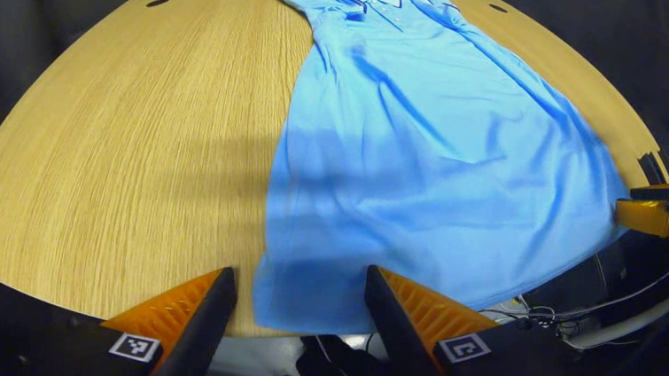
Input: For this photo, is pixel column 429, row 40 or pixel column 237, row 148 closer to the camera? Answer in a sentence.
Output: Checking pixel column 429, row 40 against pixel column 237, row 148, the one with less depth is pixel column 237, row 148.
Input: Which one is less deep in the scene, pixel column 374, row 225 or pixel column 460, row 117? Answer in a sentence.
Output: Of pixel column 374, row 225 and pixel column 460, row 117, nearest the camera position is pixel column 374, row 225.
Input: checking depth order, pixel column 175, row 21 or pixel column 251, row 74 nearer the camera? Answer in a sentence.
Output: Of pixel column 175, row 21 and pixel column 251, row 74, the shallower in depth is pixel column 251, row 74.
